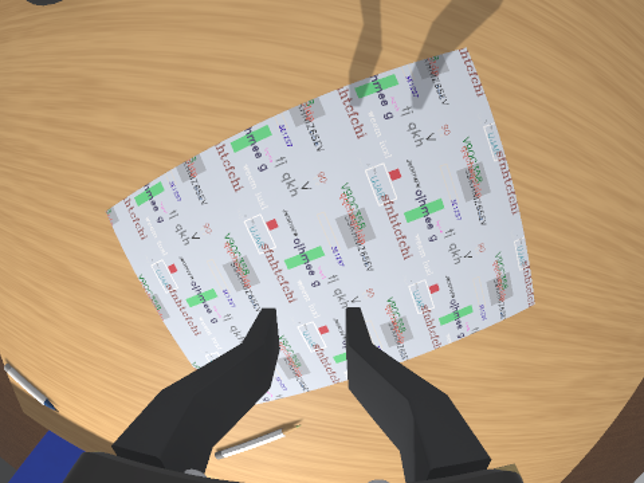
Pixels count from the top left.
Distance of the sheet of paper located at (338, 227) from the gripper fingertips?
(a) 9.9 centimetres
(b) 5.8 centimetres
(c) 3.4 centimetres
a
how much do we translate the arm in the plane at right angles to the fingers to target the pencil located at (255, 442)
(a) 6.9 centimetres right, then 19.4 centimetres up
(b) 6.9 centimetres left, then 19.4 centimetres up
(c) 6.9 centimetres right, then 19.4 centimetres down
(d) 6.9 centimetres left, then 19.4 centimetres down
d
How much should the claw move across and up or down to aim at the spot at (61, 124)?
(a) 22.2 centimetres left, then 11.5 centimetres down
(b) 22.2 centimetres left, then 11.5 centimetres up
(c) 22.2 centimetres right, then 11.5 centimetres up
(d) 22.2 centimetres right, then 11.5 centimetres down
b
